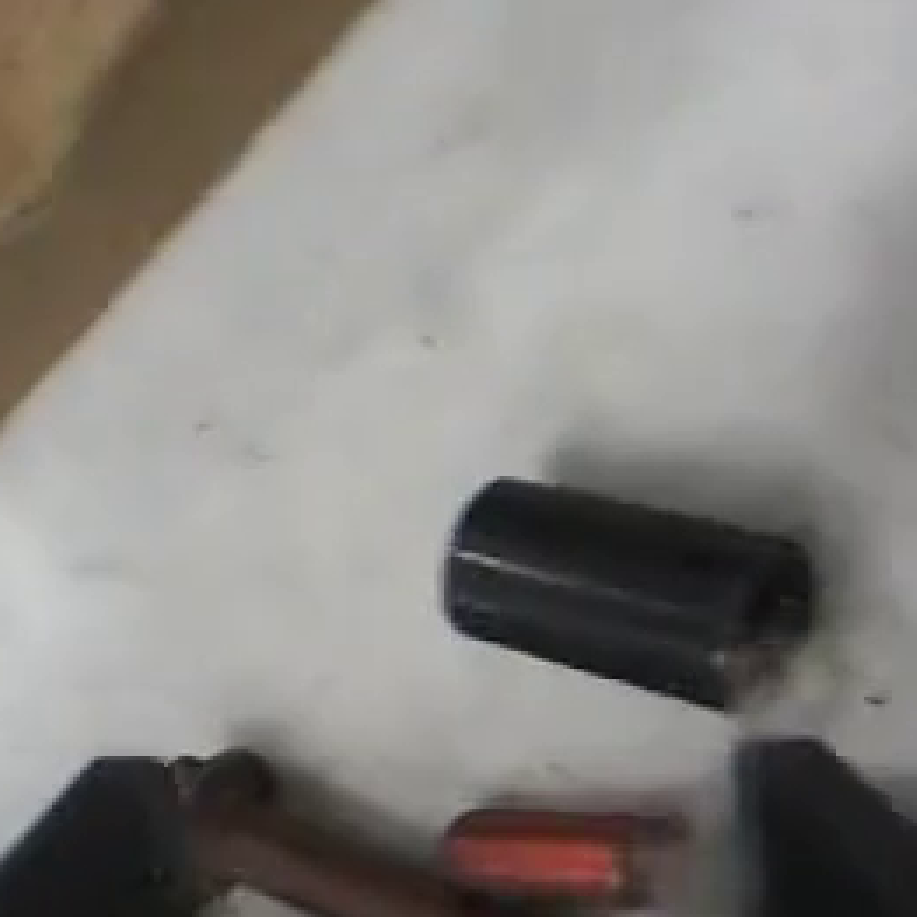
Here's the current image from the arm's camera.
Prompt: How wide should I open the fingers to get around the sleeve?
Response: roughly 17 mm

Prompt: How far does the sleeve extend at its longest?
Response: roughly 36 mm

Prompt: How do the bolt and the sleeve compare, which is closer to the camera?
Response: the sleeve

